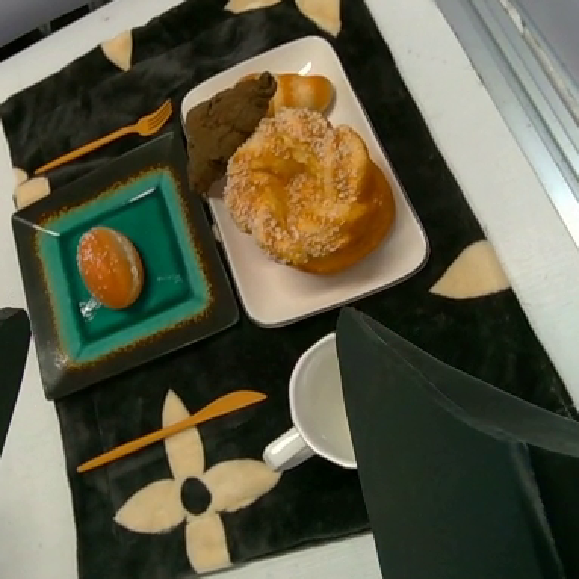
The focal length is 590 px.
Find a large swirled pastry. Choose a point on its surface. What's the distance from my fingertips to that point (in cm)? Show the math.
Where the fingertips would meet: pixel (181, 322), depth ≈ 14.9 cm
Large swirled pastry: pixel (307, 191), depth ≈ 45.5 cm
Ahead = object depth − fingertip depth = 45.5 − 14.9 = 30.6 cm
Right of the fingertips ≈ 8.4 cm
Down from the fingertips ≈ -6.7 cm
Distance = √(ahead² + right² + down²) = √(30.6² + 8.4² + (-6.7)²) = 32.4 cm
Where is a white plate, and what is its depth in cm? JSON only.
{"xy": [281, 294], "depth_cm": 50.1}
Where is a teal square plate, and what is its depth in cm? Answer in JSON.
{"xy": [89, 342], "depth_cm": 56.6}
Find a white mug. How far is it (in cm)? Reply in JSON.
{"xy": [321, 430], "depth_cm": 37.9}
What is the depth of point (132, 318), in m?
0.56
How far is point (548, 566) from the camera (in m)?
0.07
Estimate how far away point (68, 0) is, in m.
0.73
